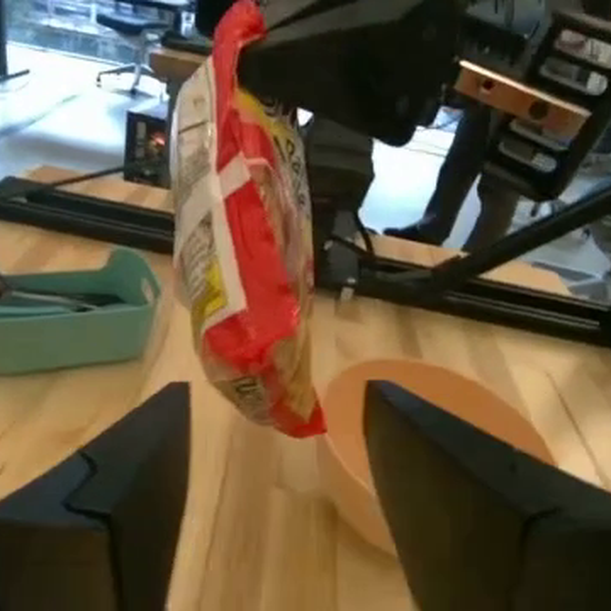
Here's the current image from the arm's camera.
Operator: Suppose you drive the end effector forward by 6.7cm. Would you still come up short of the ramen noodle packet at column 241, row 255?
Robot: No.
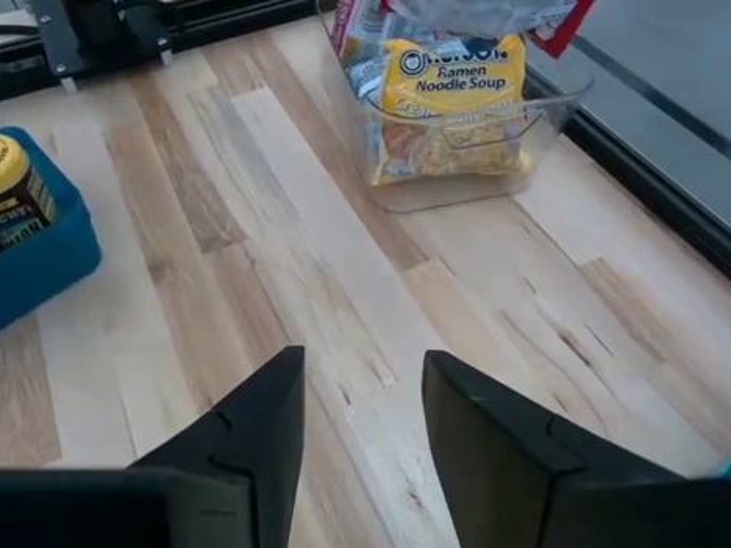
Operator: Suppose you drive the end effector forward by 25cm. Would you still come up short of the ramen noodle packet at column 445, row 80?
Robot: Yes.
